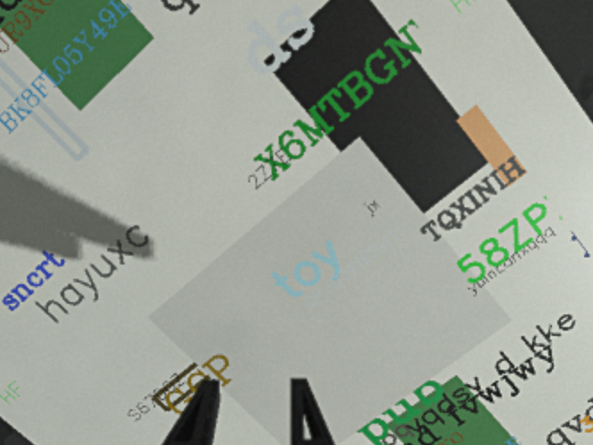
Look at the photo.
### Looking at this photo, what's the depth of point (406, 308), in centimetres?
21.1 cm.

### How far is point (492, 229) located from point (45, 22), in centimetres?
14.4 cm.

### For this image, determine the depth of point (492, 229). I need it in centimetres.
20.3 cm.

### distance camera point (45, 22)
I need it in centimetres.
18.5 cm.

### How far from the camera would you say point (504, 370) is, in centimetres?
21.8 cm.

